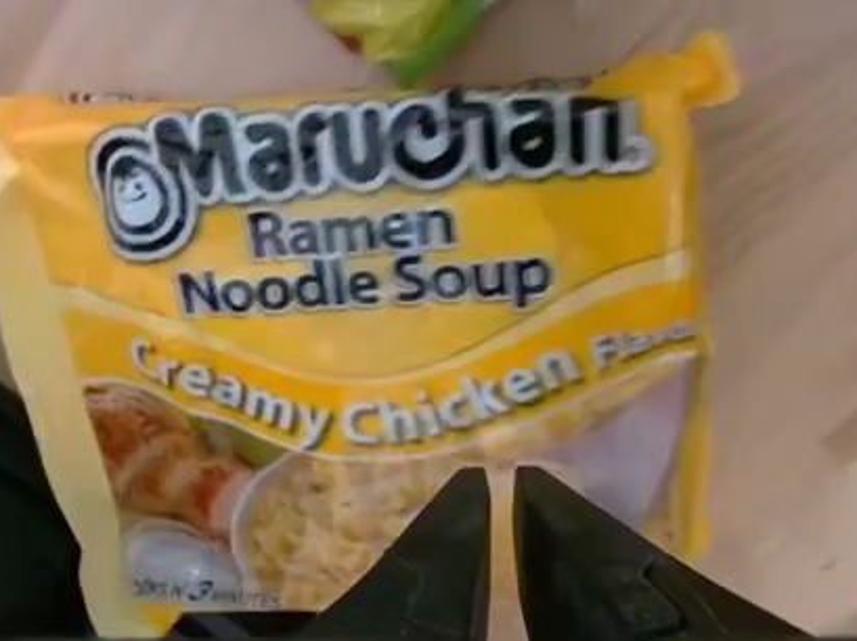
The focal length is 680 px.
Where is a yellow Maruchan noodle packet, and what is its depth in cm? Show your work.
Position in the image: (346, 294)
Endpoints: (14, 371), (702, 311)
Size in pixels = √((702 - 14)² + (371 - 311)²) = 691 px
Actual size ≈ 12.9 cm
Distance = focal length × actual size / size in pixels = 680 × 12.9 / 691 = 12.7 cm
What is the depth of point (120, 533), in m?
0.140
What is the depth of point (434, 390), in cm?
12.6
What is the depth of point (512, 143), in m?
0.108
